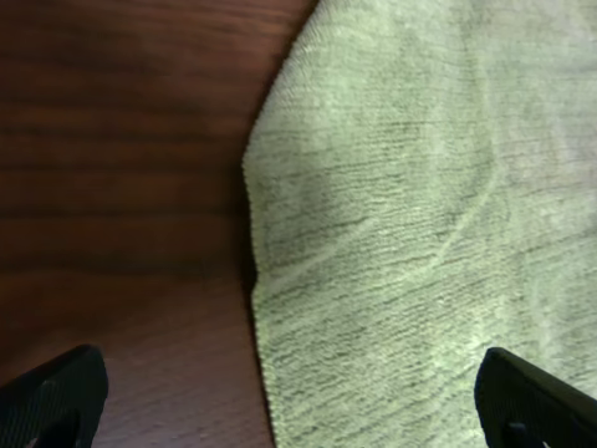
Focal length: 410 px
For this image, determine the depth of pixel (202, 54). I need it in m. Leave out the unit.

0.14

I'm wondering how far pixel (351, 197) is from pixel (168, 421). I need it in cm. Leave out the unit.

11

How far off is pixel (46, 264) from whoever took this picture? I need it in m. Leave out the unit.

0.11

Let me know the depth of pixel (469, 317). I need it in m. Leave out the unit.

0.20

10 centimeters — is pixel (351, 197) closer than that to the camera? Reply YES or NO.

NO

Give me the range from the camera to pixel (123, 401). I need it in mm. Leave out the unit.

119

